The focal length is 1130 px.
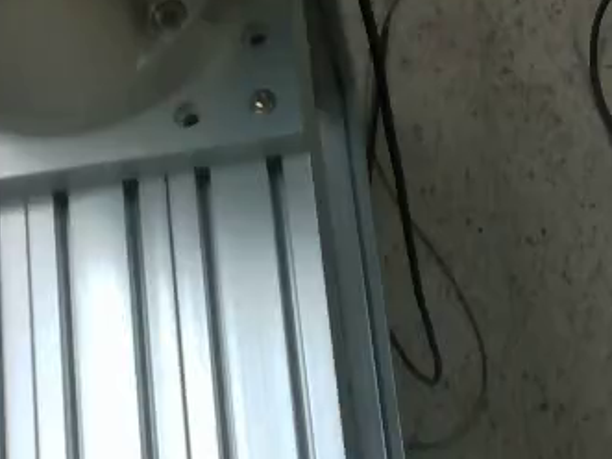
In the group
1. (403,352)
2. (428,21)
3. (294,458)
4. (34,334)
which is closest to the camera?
(294,458)

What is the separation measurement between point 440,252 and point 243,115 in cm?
80.5

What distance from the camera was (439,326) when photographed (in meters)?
1.21

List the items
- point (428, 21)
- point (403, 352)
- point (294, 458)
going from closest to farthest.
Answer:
point (294, 458) → point (403, 352) → point (428, 21)

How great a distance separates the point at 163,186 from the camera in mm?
464

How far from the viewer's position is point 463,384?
1182mm

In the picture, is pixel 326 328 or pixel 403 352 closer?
pixel 326 328

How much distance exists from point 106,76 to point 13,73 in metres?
0.03

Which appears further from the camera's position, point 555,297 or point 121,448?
point 555,297

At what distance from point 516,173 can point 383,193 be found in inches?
5.76

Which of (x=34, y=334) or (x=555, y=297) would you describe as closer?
(x=34, y=334)

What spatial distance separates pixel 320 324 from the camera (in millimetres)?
434

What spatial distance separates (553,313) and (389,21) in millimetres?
392

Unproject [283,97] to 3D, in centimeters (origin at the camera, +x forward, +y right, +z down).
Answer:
(45.0, -0.9, -5.2)

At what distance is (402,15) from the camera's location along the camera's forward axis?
1336 millimetres

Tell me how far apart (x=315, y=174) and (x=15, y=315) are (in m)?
0.13

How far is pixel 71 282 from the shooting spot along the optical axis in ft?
1.50

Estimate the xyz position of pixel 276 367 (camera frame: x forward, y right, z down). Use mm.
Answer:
(433, -11, 53)

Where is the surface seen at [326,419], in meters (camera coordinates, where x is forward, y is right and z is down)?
(0.422, 0.008, 0.072)

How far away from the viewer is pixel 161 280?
17.78 inches

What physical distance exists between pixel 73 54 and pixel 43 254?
8.9cm

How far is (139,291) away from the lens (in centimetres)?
45.4

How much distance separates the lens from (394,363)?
47.25 inches
